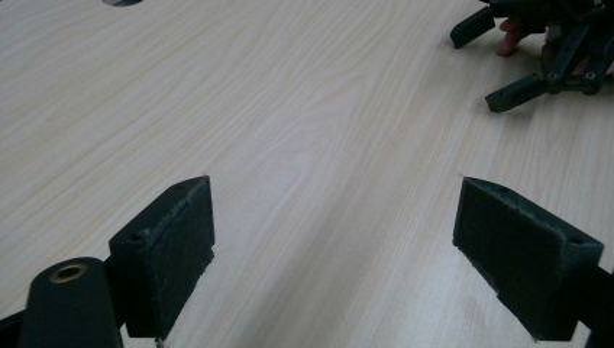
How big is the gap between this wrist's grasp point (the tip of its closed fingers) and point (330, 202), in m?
0.111

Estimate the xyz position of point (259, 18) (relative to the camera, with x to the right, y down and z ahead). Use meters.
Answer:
(-0.051, -0.168, 0.338)

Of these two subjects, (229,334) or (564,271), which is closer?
(564,271)

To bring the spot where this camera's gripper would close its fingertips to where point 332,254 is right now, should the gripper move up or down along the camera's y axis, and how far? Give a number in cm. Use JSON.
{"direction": "down", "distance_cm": 4.4}

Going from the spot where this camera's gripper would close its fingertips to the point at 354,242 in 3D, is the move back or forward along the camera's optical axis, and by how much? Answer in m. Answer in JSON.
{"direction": "forward", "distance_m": 0.095}

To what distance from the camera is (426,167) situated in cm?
24.6

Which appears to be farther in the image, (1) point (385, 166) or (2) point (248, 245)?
(1) point (385, 166)

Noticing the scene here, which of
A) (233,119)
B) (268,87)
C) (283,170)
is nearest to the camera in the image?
(283,170)

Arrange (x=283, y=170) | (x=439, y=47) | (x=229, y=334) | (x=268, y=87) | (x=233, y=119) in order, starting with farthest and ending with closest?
1. (x=439, y=47)
2. (x=268, y=87)
3. (x=233, y=119)
4. (x=283, y=170)
5. (x=229, y=334)

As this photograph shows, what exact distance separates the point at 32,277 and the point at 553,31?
48.3cm

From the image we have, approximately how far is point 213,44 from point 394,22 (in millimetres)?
200

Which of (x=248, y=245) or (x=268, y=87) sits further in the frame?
(x=268, y=87)

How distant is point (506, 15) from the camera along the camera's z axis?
0.304 metres

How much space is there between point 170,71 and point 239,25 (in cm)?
9.4

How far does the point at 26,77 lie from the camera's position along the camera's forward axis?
26.7cm

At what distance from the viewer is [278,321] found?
18.1cm

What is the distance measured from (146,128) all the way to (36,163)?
0.252 ft

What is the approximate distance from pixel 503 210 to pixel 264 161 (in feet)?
0.592

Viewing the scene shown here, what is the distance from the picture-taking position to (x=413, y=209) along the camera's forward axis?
22.5 centimetres

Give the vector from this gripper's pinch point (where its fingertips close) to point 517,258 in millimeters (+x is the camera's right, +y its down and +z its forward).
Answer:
(40, 13, -40)

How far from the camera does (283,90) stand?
0.918 feet

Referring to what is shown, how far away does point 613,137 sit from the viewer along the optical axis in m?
0.277

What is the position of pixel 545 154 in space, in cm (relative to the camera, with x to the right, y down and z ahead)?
(20.0, -1.7, 26.2)

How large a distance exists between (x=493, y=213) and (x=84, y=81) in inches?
12.50

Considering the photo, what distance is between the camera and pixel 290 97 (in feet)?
0.905

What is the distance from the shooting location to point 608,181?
9.87 inches

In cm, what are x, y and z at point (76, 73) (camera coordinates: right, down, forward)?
(-20.3, -8.9, 27.4)
